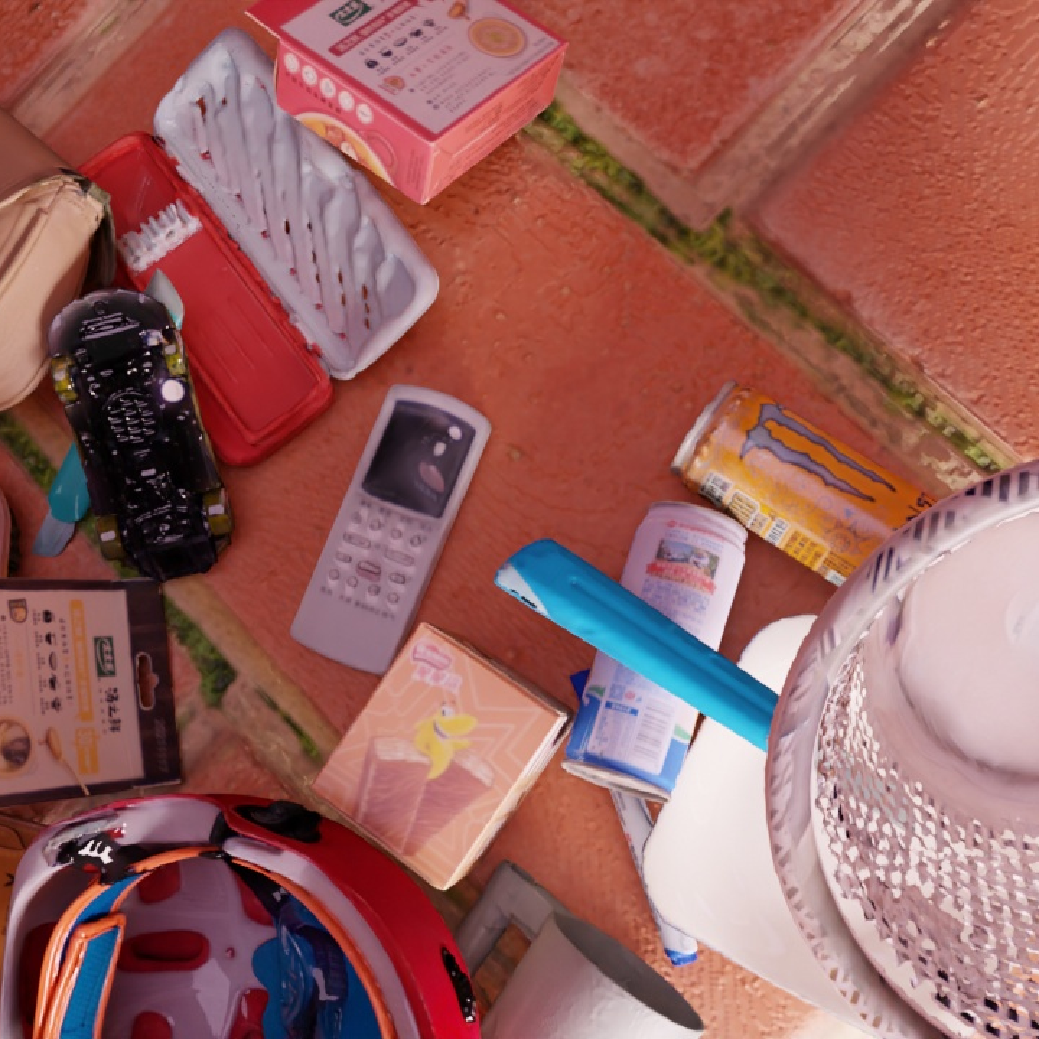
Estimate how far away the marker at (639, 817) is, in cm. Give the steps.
Edges: (570, 677), (693, 961)
Physical span across the line of sight ≈ 15.0 cm
Span in pixels = √((693 − 570)² + (961 − 677)²) = 309 px
Focal length ≈ 1320 px
Distance from the camera = focal length × physical span ÷ span in pixels = 1320 × 15.0 ÷ 309 = 64.1 cm
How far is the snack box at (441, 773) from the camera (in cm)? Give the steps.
Edges: (502, 667), (380, 844)
Physical span across the line of sight ≈ 10.2 cm
Span in pixels = √((502 − 380)² + (844 − 667)²) = 215 px
Distance from the camera = focal length × physical span ÷ span in pixels = 1320 × 10.2 ÷ 215 = 62.6 cm
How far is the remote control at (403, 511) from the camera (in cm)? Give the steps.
Edges: (447, 394), (335, 662)
Physical span across the line of sight ≈ 15.1 cm
Span in pixels = √((447 − 335)² + (662 − 394)²) = 290 px
Distance from the camera = focal length × physical span ÷ span in pixels = 1320 × 15.1 ÷ 290 = 68.7 cm
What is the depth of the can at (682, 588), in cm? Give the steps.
Edges: (700, 506), (614, 788)
Physical span across the line of sight ≈ 13.9 cm
Span in pixels = √((700 − 614)² + (788 − 506)²) = 295 px
Distance from the camera = focal length × physical span ÷ span in pixels = 1320 × 13.9 ÷ 295 = 62.2 cm
